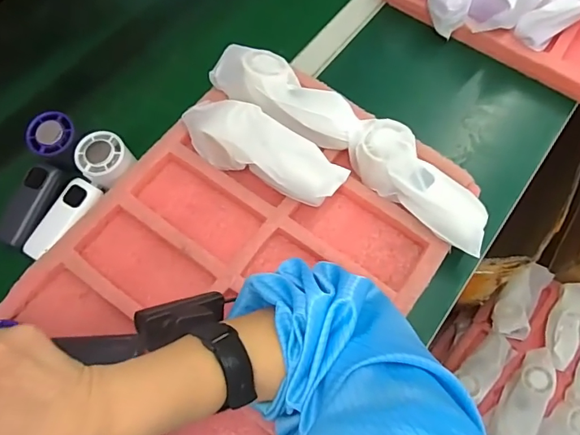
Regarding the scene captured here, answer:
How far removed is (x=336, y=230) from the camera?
1.639 feet

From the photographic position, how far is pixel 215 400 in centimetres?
31.7

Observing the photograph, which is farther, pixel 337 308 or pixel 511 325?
pixel 511 325

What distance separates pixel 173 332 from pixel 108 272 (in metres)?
0.168

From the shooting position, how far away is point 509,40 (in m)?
0.590

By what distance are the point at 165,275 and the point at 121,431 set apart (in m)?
0.213

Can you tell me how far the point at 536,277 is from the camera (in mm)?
919

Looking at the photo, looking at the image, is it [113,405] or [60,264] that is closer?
[113,405]

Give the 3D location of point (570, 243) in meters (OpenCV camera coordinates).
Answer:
(0.619, 0.057, 0.986)

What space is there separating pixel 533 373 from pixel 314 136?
635 mm

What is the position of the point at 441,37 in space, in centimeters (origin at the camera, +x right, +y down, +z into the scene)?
(20.9, -24.9, 62.1)

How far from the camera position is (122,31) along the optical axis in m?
0.628

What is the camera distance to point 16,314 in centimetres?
45.1

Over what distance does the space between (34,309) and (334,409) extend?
341mm

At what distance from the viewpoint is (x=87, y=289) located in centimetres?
46.0

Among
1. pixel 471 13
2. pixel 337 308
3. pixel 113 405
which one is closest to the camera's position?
pixel 113 405

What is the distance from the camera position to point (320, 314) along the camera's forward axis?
331mm

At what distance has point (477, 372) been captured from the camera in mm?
840

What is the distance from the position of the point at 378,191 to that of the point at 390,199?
0.016 meters

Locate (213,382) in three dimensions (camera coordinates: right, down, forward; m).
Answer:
(-0.054, 0.117, 0.317)

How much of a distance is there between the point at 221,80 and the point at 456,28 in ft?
1.079

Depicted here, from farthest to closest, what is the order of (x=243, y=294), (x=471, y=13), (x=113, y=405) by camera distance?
1. (x=471, y=13)
2. (x=243, y=294)
3. (x=113, y=405)

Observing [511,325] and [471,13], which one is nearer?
[471,13]
